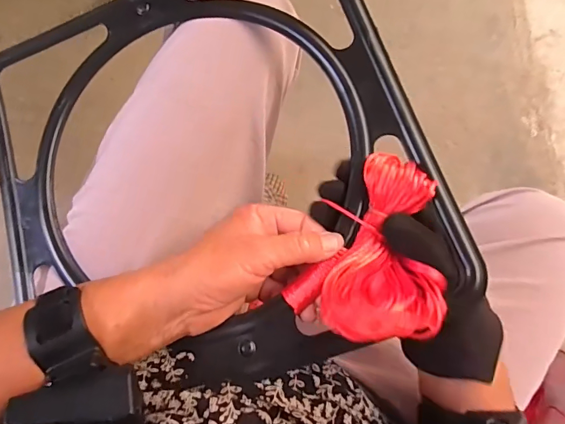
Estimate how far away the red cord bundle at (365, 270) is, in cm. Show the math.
Endpoints: (373, 153), (373, 343)
Physical size ~ 12.2 cm
Size in pixels = 343 - 153 = 190 px
Focal length ~ 420 px
Distance = focal length * physical size / size in pixels = 420 * 12.2 / 190 = 27.0 cm
